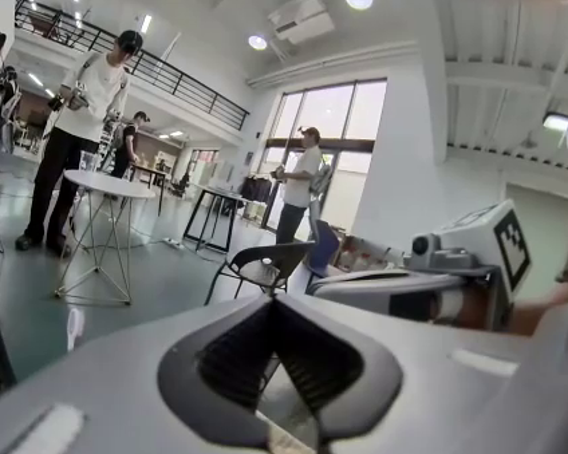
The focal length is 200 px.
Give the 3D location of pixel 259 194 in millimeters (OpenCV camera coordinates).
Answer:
(-627, -814, 5046)

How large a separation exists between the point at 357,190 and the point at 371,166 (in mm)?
657

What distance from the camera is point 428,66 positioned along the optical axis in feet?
3.90

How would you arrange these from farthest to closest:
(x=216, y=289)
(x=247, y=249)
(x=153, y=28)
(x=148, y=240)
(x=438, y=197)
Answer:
(x=153, y=28) → (x=438, y=197) → (x=148, y=240) → (x=216, y=289) → (x=247, y=249)

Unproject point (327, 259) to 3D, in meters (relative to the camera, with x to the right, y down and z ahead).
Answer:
(0.380, 0.284, 1.767)

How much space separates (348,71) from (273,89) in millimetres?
2435

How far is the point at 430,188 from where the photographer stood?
9.436 feet

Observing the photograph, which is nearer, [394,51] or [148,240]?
[148,240]

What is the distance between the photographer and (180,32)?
3553mm

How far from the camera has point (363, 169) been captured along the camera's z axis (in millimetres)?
4028

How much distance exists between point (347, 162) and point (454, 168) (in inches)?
85.63

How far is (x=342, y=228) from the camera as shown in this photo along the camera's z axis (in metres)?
4.14

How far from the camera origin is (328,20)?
3.02 meters

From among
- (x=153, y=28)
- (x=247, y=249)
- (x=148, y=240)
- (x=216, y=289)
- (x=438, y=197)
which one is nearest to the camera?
(x=247, y=249)

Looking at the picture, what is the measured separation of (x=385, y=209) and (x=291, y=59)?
16.095ft

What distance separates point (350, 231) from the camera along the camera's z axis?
3698mm

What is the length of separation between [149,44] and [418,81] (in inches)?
270.09

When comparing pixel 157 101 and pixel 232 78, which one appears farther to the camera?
pixel 232 78

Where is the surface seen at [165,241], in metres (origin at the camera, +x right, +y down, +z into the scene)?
(-1.323, 0.195, 2.064)

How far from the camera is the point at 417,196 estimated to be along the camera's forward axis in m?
2.99

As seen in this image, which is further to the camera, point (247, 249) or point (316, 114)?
point (316, 114)

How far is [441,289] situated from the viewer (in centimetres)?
12.0

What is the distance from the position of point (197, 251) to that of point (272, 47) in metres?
5.41
